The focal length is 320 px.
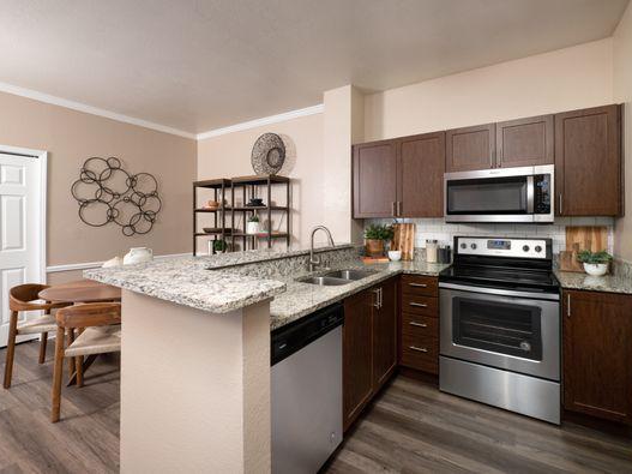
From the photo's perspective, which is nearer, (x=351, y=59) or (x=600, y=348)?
(x=600, y=348)

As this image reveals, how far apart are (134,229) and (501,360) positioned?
4.42m

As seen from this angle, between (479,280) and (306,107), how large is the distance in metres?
2.86

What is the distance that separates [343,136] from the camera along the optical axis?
10.9 ft

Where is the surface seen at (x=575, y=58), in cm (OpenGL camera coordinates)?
(209, 144, -245)

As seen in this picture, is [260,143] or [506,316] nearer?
[506,316]

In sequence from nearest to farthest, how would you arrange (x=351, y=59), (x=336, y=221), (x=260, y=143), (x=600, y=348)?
(x=600, y=348) → (x=351, y=59) → (x=336, y=221) → (x=260, y=143)

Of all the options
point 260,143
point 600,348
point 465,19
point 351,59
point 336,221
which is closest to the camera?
point 600,348

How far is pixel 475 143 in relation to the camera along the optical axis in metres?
2.60

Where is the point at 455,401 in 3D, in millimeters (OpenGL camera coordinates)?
(1015, -1194, -2249)

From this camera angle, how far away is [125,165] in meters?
4.22

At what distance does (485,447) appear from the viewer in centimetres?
178

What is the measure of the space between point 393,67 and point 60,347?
11.0ft

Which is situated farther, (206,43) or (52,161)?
(52,161)

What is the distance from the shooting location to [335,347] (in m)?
1.69

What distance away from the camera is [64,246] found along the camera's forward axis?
3.75m

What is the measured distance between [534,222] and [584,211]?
323 mm

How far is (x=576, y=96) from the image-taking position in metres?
2.45

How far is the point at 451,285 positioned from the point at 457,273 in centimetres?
17

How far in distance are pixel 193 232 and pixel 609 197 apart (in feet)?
15.7

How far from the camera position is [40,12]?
2.18m

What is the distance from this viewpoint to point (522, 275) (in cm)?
234

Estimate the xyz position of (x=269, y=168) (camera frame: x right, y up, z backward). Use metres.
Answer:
(-0.62, 0.91, -4.26)
